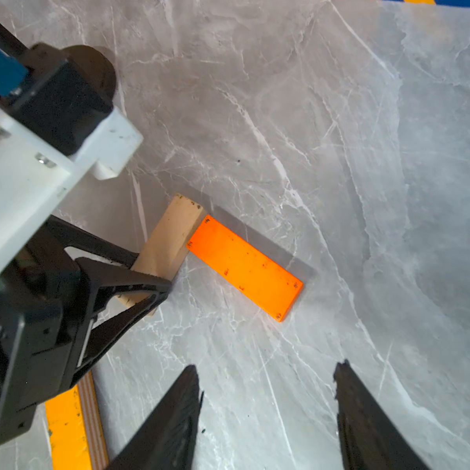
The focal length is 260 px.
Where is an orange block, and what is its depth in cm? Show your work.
Position in the image: (261, 279)
Opposite edges: (195, 232), (292, 303)
Size in the image = √((292 − 195)² + (303 − 232)²) = 120 px
Physical size ≈ 8.8 cm
Distance = focal length × physical size ÷ size in the image = 260 × 8.8 ÷ 120 = 19.1 cm
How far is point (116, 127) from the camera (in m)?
0.12
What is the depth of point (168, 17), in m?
0.30
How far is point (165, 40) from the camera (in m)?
0.29
